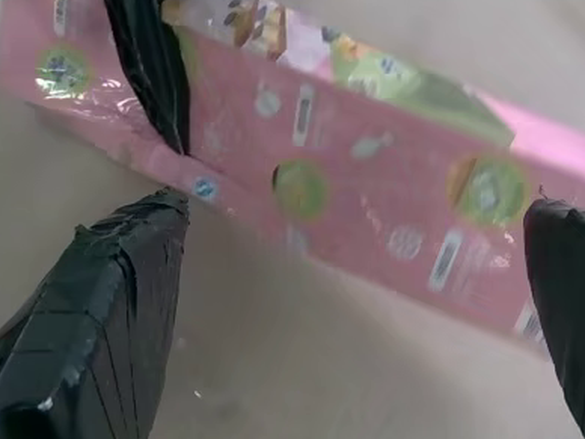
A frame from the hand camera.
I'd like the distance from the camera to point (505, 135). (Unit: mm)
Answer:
169 millimetres
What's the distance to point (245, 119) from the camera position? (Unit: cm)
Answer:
20.7 centimetres
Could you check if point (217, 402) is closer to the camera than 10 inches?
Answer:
yes
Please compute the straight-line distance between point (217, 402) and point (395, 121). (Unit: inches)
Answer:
4.7 inches
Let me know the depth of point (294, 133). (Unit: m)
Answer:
0.199 metres
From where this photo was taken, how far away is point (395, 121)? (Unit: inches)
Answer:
7.0 inches
